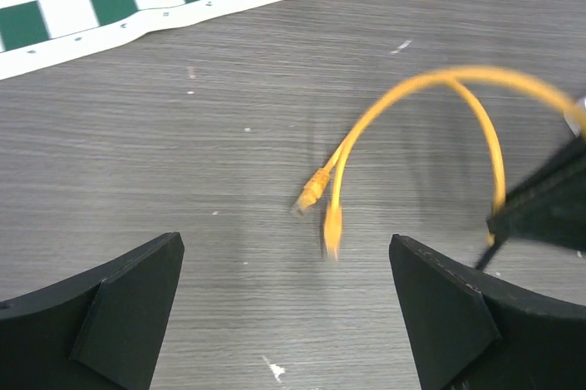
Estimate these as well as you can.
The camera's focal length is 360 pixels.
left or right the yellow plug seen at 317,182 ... right
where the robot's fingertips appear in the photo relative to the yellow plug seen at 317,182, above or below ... below
